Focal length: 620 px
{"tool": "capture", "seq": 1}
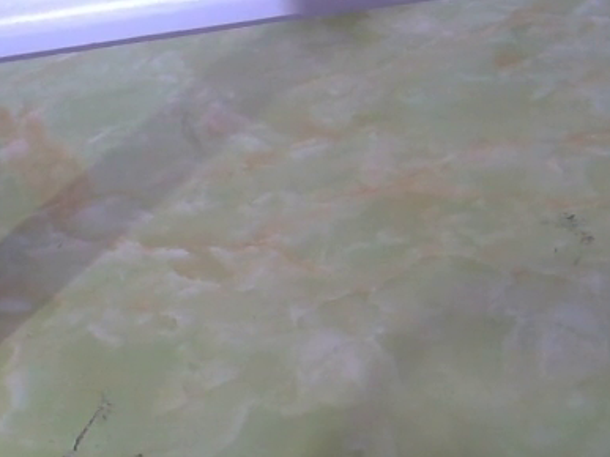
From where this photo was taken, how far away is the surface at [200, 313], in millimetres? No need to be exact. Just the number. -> 232
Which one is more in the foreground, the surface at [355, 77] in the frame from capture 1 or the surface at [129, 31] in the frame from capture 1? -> surface at [355, 77] in the frame from capture 1
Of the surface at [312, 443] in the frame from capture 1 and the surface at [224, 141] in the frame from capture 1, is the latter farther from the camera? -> Yes.
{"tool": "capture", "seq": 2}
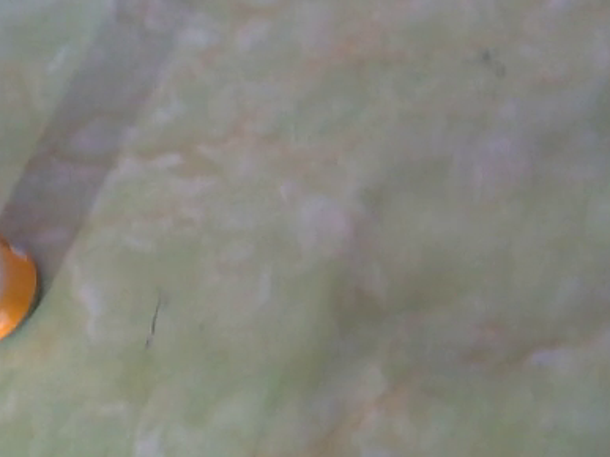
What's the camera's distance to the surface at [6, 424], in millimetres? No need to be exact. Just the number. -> 271
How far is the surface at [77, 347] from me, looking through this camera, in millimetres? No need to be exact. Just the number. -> 279
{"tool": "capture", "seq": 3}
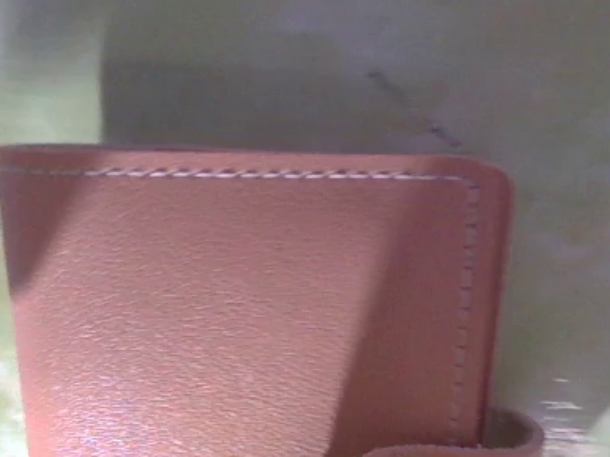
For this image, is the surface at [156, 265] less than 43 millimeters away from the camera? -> No.
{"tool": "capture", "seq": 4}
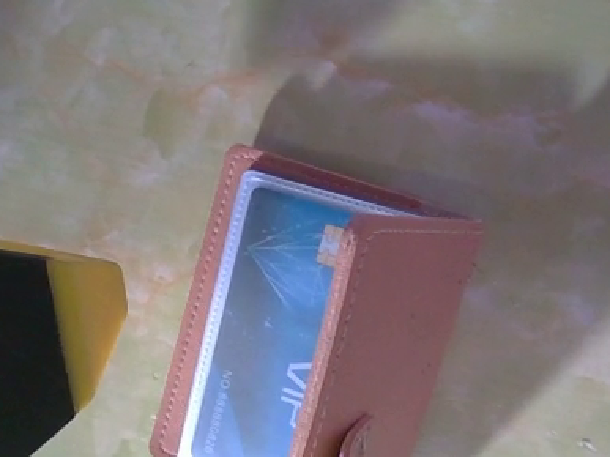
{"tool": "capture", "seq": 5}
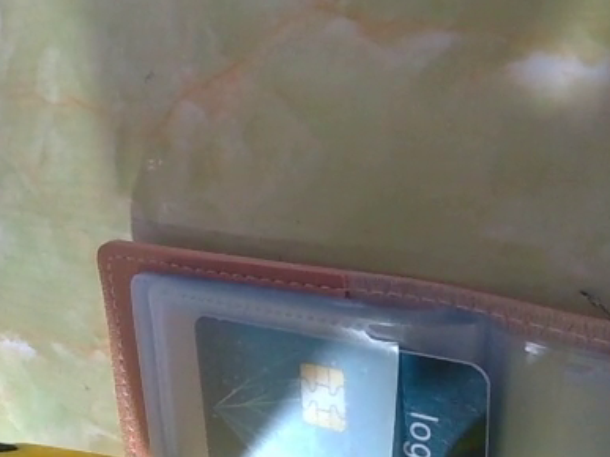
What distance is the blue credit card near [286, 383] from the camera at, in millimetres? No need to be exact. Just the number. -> 101
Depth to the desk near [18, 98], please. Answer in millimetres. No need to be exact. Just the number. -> 147
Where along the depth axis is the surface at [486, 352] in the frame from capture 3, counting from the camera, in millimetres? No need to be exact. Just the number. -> 88
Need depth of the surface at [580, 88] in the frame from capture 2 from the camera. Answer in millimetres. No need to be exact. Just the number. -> 265
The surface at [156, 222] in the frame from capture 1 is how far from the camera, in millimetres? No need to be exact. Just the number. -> 278
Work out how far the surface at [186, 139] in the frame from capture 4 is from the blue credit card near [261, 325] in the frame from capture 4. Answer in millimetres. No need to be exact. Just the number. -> 63
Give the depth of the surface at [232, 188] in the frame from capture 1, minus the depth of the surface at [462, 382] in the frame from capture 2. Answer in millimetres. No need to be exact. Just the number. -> 66
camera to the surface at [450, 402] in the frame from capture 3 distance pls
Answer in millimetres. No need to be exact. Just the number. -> 88
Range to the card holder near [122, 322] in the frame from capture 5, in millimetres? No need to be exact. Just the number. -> 136
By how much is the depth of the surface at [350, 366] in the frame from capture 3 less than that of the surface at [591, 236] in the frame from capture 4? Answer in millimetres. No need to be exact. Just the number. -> 80
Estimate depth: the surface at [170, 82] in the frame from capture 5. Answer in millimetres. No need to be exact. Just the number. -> 120
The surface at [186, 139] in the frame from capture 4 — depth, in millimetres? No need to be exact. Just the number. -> 194
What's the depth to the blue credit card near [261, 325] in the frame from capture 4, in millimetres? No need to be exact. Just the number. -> 174
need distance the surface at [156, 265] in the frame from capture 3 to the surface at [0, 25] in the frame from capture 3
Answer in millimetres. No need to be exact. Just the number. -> 51
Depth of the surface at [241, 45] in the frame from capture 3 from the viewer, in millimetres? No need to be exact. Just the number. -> 101
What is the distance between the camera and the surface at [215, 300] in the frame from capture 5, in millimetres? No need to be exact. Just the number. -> 108
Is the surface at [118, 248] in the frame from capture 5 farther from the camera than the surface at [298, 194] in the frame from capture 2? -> No.
